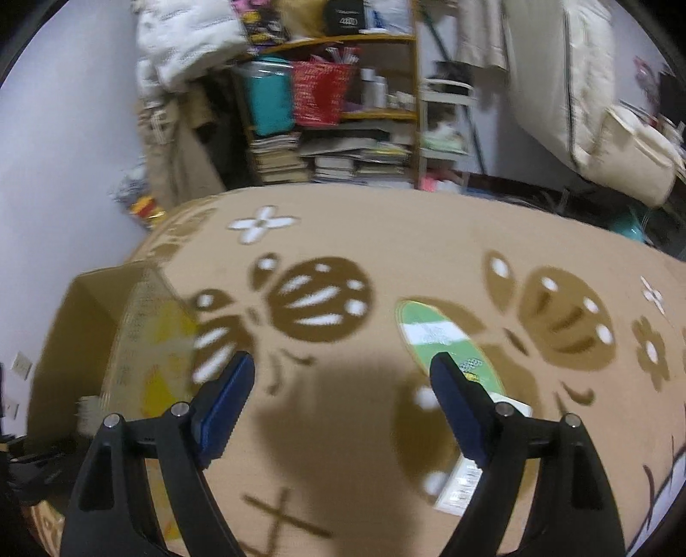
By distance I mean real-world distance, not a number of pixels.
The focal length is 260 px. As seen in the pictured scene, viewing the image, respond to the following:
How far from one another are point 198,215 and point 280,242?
0.25m

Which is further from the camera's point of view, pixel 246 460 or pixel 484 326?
pixel 484 326

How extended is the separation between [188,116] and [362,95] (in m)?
0.70

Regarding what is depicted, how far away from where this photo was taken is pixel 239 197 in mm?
472

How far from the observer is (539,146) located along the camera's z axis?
0.93 meters

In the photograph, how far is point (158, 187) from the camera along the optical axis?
2.821 feet

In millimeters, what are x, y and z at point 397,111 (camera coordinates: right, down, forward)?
(213, -664, 841)

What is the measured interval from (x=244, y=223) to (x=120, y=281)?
0.23m

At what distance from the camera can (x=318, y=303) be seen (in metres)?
0.28

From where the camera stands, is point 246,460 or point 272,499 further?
point 246,460

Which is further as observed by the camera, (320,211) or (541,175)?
(541,175)

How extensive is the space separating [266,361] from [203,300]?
0.12m

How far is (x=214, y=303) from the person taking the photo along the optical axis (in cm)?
28.6

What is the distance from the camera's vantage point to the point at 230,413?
3.10 inches

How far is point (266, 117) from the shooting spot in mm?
818

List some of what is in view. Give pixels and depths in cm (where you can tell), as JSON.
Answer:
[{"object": "beige patterned carpet", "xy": [386, 240], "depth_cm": 33.4}, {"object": "cardboard box", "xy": [94, 343]}, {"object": "white packet", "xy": [461, 484], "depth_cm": 14.1}]

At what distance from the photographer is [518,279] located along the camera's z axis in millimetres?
271

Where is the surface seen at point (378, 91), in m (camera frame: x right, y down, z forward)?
(0.144, -0.757, 0.829)
